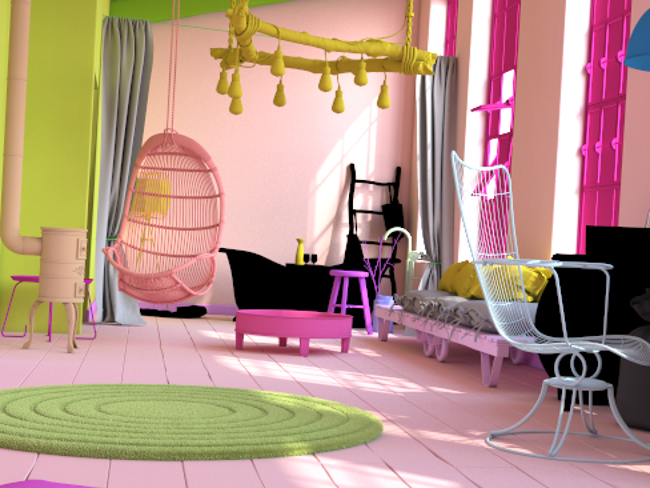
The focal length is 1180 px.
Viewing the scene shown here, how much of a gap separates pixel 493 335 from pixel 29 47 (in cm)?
451

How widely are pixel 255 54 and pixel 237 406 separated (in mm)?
4077

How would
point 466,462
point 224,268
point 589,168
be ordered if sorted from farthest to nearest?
1. point 224,268
2. point 589,168
3. point 466,462

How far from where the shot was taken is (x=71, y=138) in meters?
9.57

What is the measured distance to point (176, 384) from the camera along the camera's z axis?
6.56m

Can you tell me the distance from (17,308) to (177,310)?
272 cm

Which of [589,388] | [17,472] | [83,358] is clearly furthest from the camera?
[83,358]

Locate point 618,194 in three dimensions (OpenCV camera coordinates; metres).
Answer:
(1.99, -0.34, 7.89)

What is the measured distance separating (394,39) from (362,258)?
98.2 inches

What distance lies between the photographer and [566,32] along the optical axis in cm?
854

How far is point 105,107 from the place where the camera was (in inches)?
431

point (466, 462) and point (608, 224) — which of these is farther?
point (608, 224)

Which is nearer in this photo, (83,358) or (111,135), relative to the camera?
(83,358)

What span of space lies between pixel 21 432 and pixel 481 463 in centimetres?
172

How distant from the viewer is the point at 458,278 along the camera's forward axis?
921 centimetres

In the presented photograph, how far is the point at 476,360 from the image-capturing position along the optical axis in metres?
8.96

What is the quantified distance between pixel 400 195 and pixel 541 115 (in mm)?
4478

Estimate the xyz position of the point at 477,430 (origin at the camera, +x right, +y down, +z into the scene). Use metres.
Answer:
(0.70, 0.86, 5.38)

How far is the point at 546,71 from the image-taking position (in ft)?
29.1

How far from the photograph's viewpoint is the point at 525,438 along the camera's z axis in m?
5.19

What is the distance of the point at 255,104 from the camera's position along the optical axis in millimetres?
13055

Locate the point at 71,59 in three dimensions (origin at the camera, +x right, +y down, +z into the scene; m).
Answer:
(-1.98, -1.45, 9.57)

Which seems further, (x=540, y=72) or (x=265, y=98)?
(x=265, y=98)
